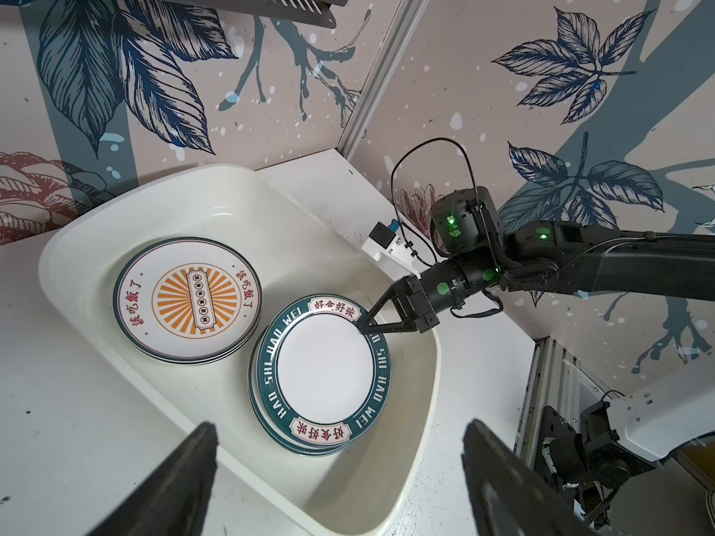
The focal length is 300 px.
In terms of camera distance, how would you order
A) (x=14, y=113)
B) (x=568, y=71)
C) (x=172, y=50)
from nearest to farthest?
(x=14, y=113) → (x=172, y=50) → (x=568, y=71)

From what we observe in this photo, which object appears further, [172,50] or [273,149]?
[273,149]

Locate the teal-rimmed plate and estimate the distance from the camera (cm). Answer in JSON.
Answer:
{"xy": [325, 366], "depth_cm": 41.0}

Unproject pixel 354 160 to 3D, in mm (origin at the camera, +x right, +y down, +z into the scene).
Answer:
(-12, -305, 908)

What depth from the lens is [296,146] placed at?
2.398 feet

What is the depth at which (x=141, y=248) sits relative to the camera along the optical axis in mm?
407

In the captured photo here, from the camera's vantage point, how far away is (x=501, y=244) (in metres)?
0.37

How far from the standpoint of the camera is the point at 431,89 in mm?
705

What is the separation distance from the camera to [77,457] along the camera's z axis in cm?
28.2

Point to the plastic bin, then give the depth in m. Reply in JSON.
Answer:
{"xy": [209, 199], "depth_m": 0.483}

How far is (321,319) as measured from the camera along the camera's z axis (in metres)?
0.43

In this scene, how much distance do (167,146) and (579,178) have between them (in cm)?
76.0

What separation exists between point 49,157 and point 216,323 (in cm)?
28.0

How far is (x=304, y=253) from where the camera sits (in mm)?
524

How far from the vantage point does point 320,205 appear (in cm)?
67.6

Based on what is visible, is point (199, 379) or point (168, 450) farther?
point (199, 379)

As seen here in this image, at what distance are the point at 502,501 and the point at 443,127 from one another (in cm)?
76.3

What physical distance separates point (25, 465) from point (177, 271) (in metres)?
0.23

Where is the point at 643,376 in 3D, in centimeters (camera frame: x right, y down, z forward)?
(64.4, 22.8, 73.0)
